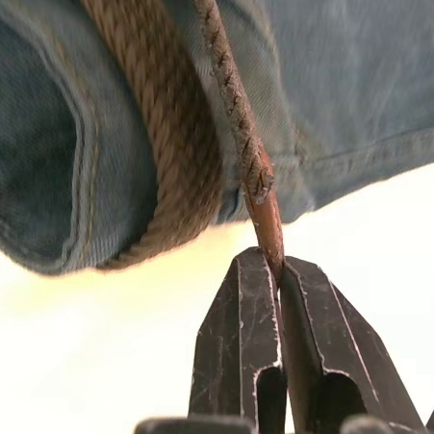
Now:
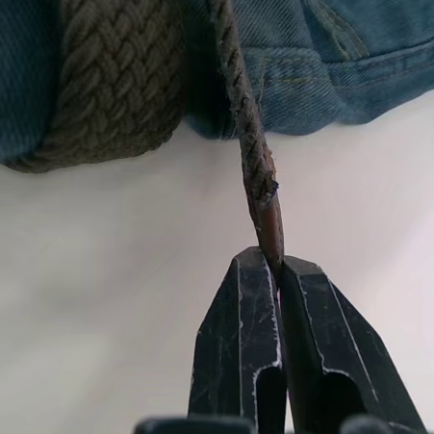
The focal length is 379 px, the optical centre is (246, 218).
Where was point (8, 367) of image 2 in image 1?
out of view
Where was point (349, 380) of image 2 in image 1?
on the gripper
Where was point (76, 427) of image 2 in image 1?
out of view
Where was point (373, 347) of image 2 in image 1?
on the gripper
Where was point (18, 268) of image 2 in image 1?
out of view
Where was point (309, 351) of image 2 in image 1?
on the gripper
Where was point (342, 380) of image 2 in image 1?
on the gripper
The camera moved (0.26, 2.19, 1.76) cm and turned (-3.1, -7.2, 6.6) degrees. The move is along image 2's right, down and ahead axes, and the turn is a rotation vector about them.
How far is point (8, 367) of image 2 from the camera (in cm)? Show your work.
In image 1: out of view, so can't triangulate
Depth ≈ 9.9 cm
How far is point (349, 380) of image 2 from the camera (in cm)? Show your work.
In image 1: it moves with the camera, so can't triangulate
Depth ≈ 5.9 cm
